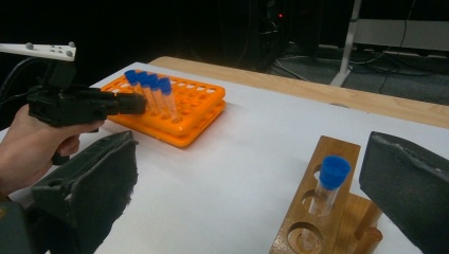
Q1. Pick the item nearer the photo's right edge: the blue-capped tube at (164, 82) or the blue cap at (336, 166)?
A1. The blue cap

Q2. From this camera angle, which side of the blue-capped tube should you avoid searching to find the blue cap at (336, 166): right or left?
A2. Left

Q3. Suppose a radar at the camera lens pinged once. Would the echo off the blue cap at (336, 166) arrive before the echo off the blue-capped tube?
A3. Yes

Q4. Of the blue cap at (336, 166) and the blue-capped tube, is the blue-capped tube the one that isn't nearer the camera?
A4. Yes

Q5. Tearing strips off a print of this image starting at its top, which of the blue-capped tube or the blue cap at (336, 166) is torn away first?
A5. The blue-capped tube

